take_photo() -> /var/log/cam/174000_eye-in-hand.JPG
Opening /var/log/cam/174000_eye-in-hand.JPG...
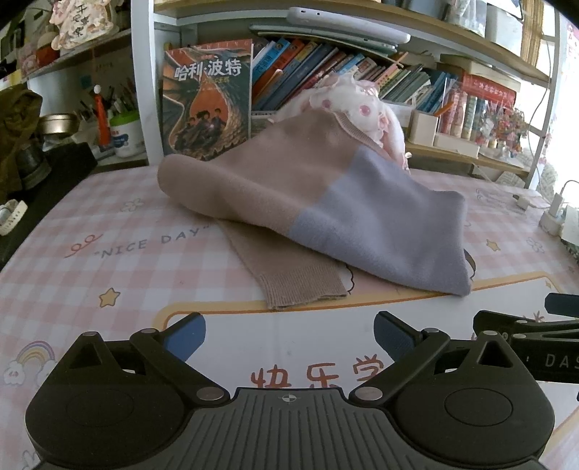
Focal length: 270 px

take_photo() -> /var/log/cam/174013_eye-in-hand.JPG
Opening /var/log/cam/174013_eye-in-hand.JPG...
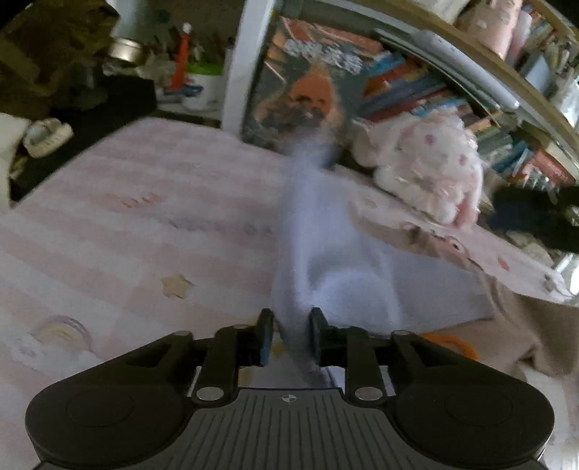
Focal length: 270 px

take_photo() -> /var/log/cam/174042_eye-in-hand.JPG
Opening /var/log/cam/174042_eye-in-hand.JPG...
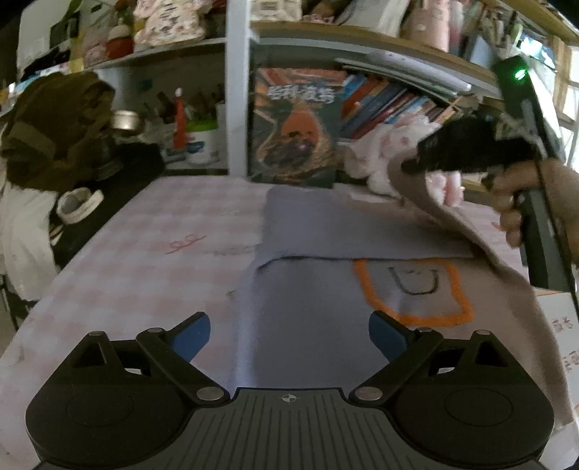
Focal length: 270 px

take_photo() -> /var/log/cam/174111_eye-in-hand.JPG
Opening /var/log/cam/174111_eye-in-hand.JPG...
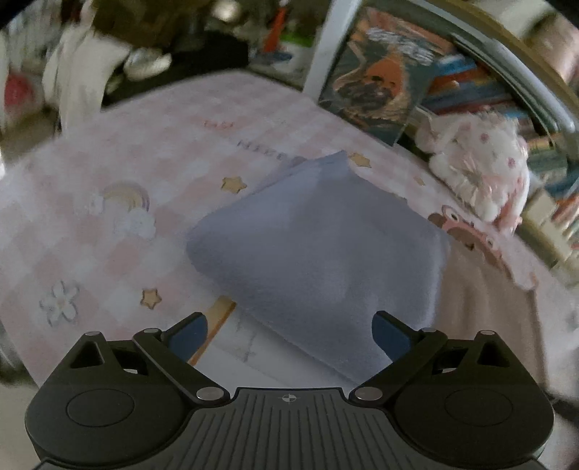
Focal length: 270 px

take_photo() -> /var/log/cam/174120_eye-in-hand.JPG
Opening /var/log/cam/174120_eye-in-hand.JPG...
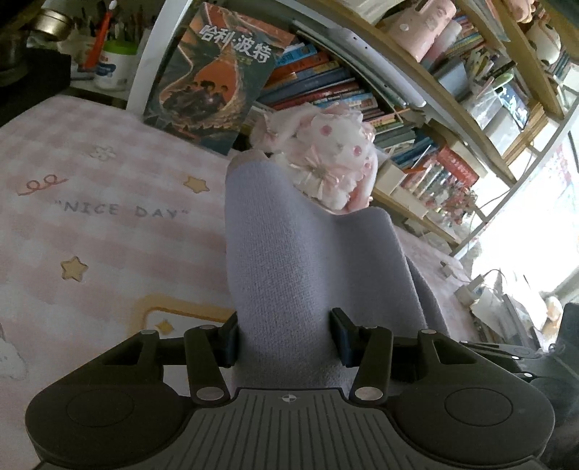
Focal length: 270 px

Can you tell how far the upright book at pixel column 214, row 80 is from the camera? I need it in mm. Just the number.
353
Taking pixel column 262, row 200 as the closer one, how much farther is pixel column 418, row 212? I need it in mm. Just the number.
495
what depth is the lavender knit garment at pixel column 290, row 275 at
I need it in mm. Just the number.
131
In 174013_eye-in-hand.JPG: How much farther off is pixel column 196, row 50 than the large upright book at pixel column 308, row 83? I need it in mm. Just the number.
114
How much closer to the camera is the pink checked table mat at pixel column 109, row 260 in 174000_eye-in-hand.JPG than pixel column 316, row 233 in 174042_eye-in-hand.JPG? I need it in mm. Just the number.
86
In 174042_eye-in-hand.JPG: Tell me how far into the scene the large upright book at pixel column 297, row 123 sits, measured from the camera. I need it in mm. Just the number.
467
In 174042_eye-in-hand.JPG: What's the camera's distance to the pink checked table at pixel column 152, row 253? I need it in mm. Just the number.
327
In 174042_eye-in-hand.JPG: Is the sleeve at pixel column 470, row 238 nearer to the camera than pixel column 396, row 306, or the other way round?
pixel column 396, row 306
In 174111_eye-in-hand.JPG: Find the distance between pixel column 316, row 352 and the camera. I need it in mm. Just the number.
175
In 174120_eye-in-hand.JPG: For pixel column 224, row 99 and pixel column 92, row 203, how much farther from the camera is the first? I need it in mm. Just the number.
144
